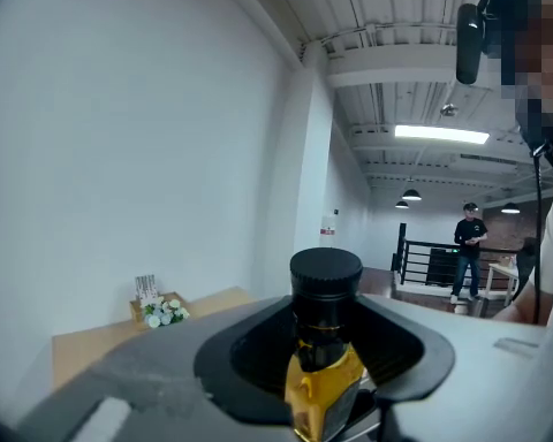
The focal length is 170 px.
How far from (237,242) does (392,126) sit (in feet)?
10.097

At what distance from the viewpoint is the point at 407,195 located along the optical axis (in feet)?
11.471

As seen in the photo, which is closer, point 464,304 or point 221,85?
point 221,85

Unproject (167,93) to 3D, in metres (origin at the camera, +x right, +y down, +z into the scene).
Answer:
(-0.512, -0.540, 0.625)

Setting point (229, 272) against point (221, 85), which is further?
point (229, 272)

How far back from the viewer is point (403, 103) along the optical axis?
5.538 feet

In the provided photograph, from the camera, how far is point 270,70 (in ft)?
3.519

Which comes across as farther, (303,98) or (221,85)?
(303,98)

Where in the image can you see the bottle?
(324, 371)

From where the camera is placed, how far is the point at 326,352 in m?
0.094

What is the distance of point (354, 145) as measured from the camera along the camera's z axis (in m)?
2.917

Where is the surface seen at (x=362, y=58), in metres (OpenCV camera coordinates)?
(0.754, -1.595, 1.134)

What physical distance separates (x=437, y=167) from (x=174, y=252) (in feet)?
17.946

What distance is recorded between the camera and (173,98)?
2.141 ft

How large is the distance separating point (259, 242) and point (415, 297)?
9.614ft

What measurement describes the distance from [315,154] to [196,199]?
991 millimetres

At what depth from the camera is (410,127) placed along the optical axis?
141.8 centimetres

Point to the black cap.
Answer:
(324, 272)

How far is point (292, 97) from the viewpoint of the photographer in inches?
50.32
